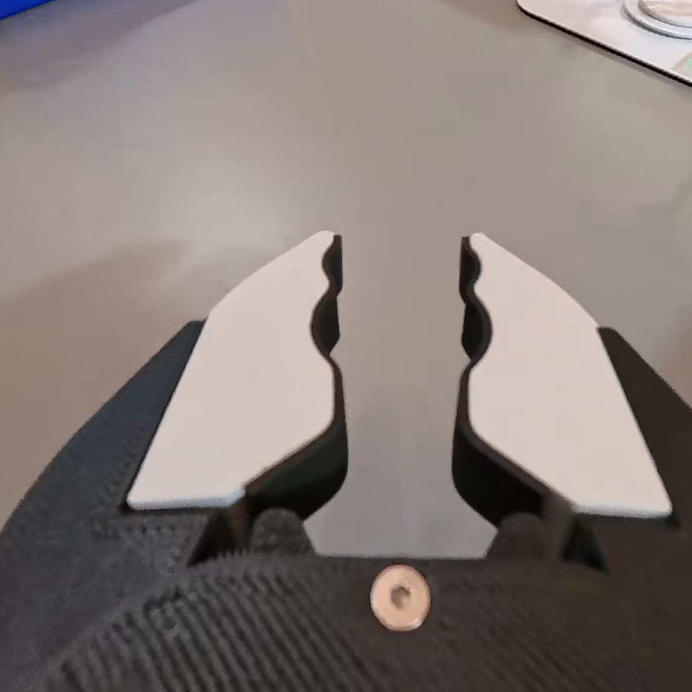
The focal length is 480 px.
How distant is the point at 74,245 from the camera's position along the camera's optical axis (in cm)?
25.6

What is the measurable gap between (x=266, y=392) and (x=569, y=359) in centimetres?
5.3

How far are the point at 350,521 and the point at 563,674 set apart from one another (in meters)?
0.142

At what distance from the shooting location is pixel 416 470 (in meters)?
0.192

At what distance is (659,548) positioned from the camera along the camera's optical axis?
6.0 cm

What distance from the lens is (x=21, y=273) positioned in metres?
0.250

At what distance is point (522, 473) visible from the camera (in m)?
0.069

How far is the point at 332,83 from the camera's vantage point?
30.9cm

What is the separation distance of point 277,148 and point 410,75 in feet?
0.374

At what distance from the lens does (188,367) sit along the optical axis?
0.292 feet

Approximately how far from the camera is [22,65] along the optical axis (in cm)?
33.5

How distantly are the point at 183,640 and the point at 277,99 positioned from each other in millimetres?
315

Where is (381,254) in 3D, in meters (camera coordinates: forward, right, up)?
(0.240, 0.020, 0.048)

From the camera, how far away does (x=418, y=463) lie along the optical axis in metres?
0.194

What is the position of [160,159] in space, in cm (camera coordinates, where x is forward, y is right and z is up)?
(28.3, -10.6, 11.1)

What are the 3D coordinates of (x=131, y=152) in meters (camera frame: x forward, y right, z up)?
(0.286, -0.125, 0.116)
